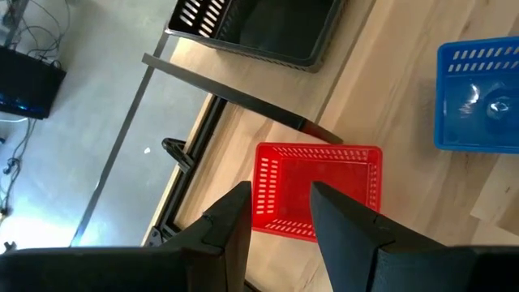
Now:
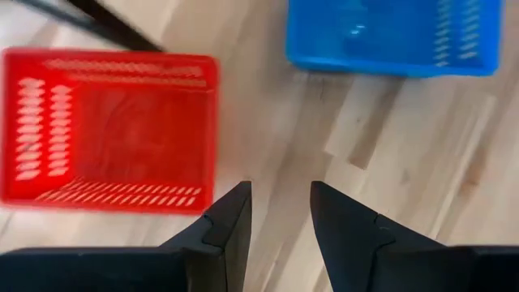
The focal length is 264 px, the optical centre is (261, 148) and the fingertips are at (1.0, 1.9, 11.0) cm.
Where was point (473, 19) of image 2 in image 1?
out of view
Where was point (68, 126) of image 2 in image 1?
[274, 184]
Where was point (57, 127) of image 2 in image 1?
[270, 185]
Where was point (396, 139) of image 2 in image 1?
out of view
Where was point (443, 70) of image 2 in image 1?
out of view
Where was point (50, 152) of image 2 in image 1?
[268, 199]
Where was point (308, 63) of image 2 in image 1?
[453, 149]
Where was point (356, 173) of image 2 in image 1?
[506, 236]
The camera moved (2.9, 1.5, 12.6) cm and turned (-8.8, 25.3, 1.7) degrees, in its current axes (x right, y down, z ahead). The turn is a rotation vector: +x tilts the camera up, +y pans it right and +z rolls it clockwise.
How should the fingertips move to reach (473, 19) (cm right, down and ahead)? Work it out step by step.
Same point in image 1: out of view, so can't triangulate
Depth by eye ≈ 20.5 cm
Right of the camera ≈ 16.7 cm
Down from the camera ≈ -10.2 cm
Offset = (right, down, depth) - fingertips = (16.7, -10.2, 20.5) - (1.0, 1.9, 11.0) = (15.7, -12.1, 9.5) cm
If I closed now, would that point be between the fingertips? no
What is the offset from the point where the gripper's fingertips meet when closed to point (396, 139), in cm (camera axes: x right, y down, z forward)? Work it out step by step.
Same point in image 1: out of view, so can't triangulate
Depth by eye ≈ 25.0 cm
Right of the camera ≈ 13.0 cm
Down from the camera ≈ -0.8 cm
Offset = (right, down, depth) - fingertips = (13.0, -0.8, 25.0) - (1.0, 1.9, 11.0) = (12.0, -2.7, 14.0) cm
If I closed now, would that point be between the fingertips? no
